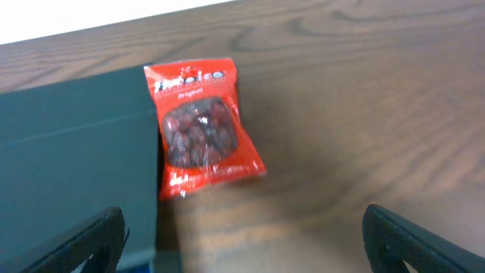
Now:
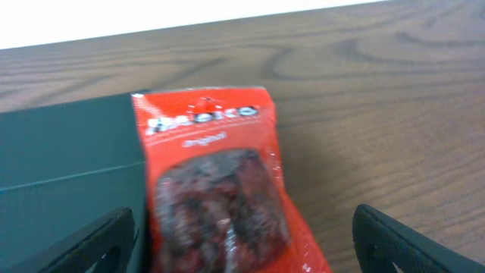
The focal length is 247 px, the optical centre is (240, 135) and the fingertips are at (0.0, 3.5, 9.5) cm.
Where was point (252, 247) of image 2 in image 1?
[218, 151]
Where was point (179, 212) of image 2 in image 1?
[177, 134]
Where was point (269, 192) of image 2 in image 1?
[228, 121]
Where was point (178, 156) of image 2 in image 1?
[175, 103]
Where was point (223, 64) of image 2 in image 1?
[203, 41]
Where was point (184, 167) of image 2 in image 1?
[178, 109]
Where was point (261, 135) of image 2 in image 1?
[225, 89]
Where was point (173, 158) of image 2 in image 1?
[171, 104]
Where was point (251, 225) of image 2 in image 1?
[217, 139]
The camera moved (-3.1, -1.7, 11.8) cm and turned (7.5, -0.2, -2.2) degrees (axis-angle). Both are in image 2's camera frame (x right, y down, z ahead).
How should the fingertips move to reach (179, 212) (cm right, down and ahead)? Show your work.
In image 1: (177, 134)
Lens distortion: small
Corrected for the turn = (177, 134) rotated by (-7.5, 0.2, 2.2) degrees = (177, 164)
Disparity in y = 164 - 212 = -48 px
Pixels from centre = 164 - 135 = 29 px
Depth = (focal length · move down - pixels from centre · move ahead) / disparity = (247 · (-1.7) - 29 · 11.8) / (-48) = (-419.9 - 342.2) / (-48) = -762.1 / (-48) = 15.9 cm
Right of the camera = (x - centre x) · depth / focal length = (179 - 240) · 15.9 / 247 = -3.9 cm
Down from the camera = (y - centre y) · depth / focal length = (212 - 135) · 15.9 / 247 = 5.0 cm
From the fingertips = (right, down, depth) - fingertips = (-3.9, 5.0, 15.9) - (0.0, 3.5, 9.5) = (-3.9, 1.5, 6.4) cm
Would closing now pinch that exact spot? no
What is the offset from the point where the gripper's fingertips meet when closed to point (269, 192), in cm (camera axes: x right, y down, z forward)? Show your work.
In image 1: (228, 121)
Lens distortion: small
Corrected for the turn = (228, 121) rotated by (-7.5, 0.2, 2.2) degrees = (229, 153)
Disparity in x = 229 - 269 = -40 px
Pixels from centre = 229 - 240 = -11 px
Depth = (focal length · move right - pixels from centre · move ahead) / disparity = (247 · (-3.1) - (-11) · 11.8) / (-40) = (-765.7 - (-129.8)) / (-40) = -635.9 / (-40) = 15.9 cm
Right of the camera = (x - centre x) · depth / focal length = (269 - 240) · 15.9 / 247 = 1.9 cm
Down from the camera = (y - centre y) · depth / focal length = (192 - 135) · 15.9 / 247 = 3.7 cm
From the fingertips = (right, down, depth) - fingertips = (1.9, 3.7, 15.9) - (0.0, 3.5, 9.5) = (1.9, 0.2, 6.4) cm
Would closing now pinch that exact spot? no
